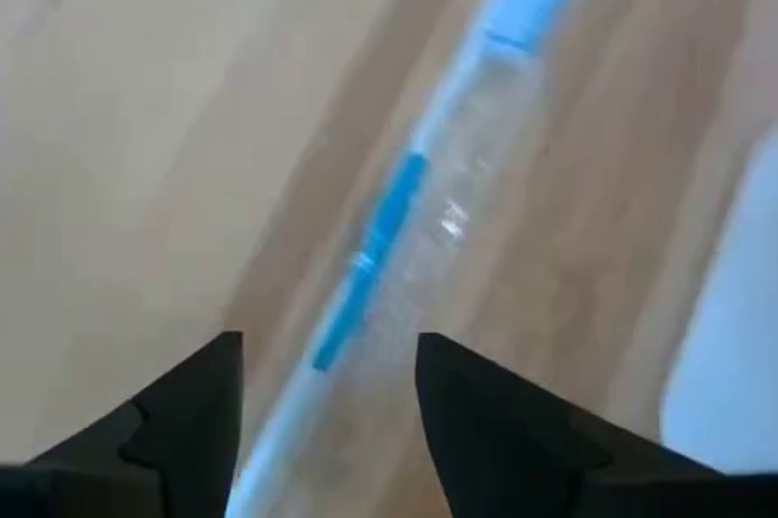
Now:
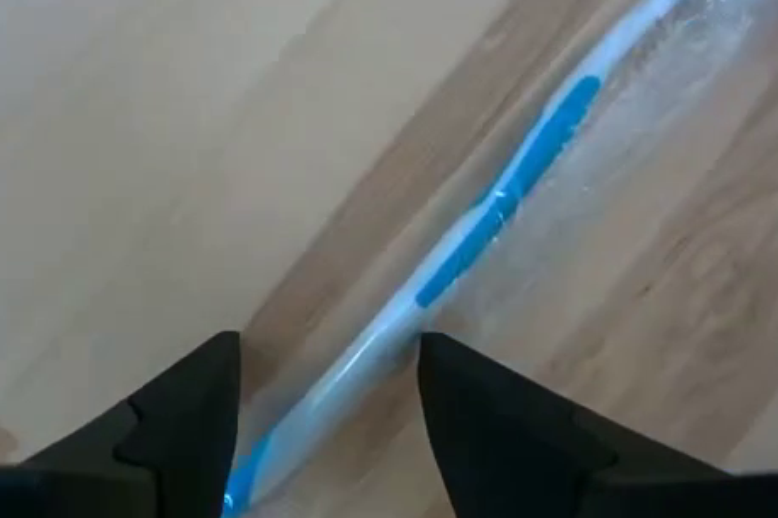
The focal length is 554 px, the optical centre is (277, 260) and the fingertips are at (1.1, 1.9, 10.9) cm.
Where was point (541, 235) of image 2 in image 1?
[408, 278]
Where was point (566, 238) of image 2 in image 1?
[429, 277]
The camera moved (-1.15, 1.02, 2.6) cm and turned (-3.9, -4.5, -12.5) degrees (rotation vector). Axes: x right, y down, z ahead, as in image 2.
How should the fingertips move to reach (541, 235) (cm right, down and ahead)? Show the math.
Same point in image 1: (408, 278)
Lens distortion: small
With the camera's turn undone = (408, 278) rotated by (3.9, 4.5, 12.5) degrees = (451, 274)
Disparity in x = 451 - 541 = -90 px
Pixels from centre = 451 - 277 = 174 px
Depth = (focal length · move right - pixels from centre · move ahead) / disparity = (554 · (-1.15) - 174 · 2.6) / (-90) = (-637.1 - 452.4) / (-90) = -1089.5 / (-90) = 12.1 cm
Right of the camera = (x - centre x) · depth / focal length = (541 - 277) · 12.1 / 554 = 5.8 cm
Down from the camera = (y - centre y) · depth / focal length = (235 - 260) · 12.1 / 554 = -0.5 cm
From the fingertips = (right, down, depth) - fingertips = (5.8, -0.5, 12.1) - (1.1, 1.9, 10.9) = (4.7, -2.4, 1.2) cm
Would the fingertips close on that exact spot? no
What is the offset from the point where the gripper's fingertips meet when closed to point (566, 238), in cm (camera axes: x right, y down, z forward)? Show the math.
Same point in image 1: (429, 277)
Lens distortion: small
With the camera's turn undone = (429, 277) rotated by (3.9, 4.5, 12.5) degrees = (473, 278)
Disparity in x = 473 - 566 = -93 px
Pixels from centre = 473 - 277 = 196 px
Depth = (focal length · move right - pixels from centre · move ahead) / disparity = (554 · (-1.15) - 196 · 2.6) / (-93) = (-637.1 - 509.6) / (-93) = -1146.7 / (-93) = 12.3 cm
Right of the camera = (x - centre x) · depth / focal length = (566 - 277) · 12.3 / 554 = 6.4 cm
Down from the camera = (y - centre y) · depth / focal length = (238 - 260) · 12.3 / 554 = -0.5 cm
From the fingertips = (right, down, depth) - fingertips = (6.4, -0.5, 12.3) - (1.1, 1.9, 10.9) = (5.3, -2.4, 1.4) cm
Would the fingertips close on that exact spot? no
